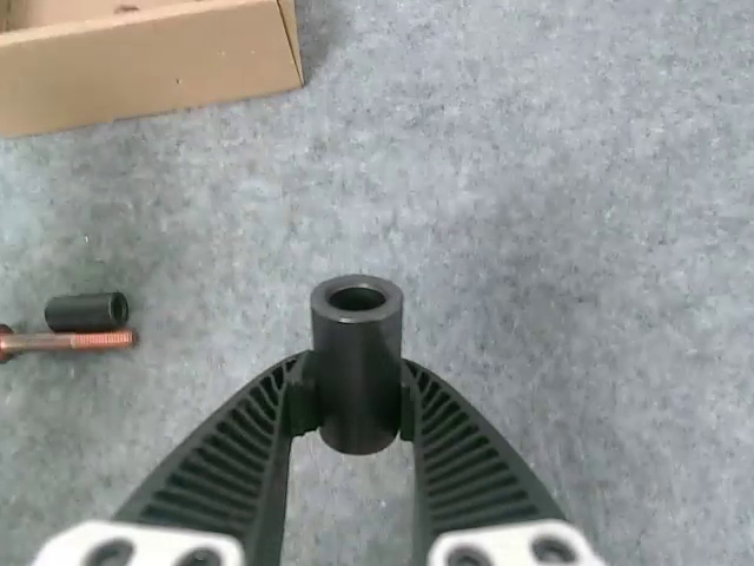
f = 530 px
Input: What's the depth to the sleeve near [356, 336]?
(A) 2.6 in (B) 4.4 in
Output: B
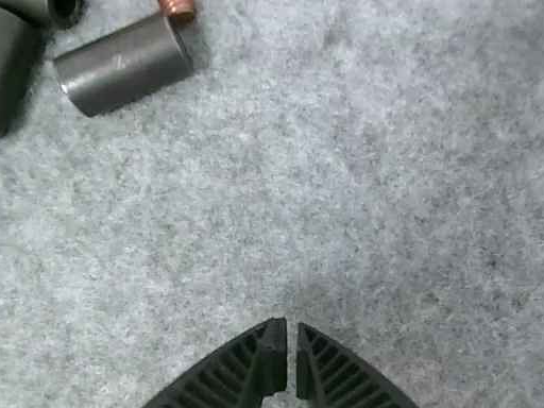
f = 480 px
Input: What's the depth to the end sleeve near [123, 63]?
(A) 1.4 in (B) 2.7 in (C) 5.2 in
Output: C
